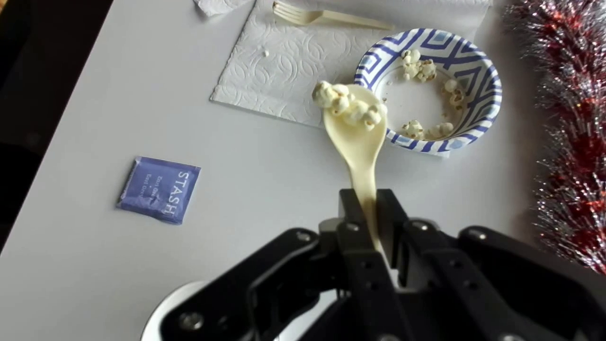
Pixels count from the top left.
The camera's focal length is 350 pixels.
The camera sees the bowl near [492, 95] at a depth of 0.35 meters.
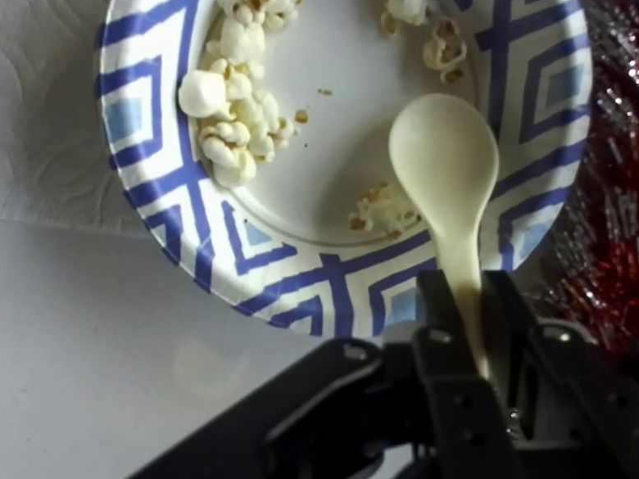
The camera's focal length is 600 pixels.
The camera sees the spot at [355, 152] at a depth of 0.21 meters.
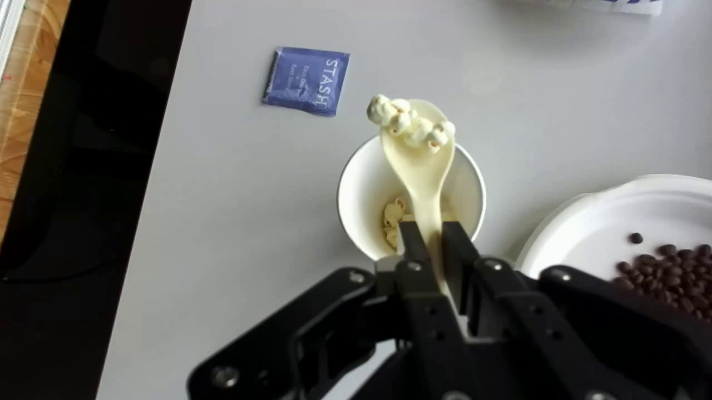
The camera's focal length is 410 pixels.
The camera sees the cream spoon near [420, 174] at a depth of 0.18 meters.
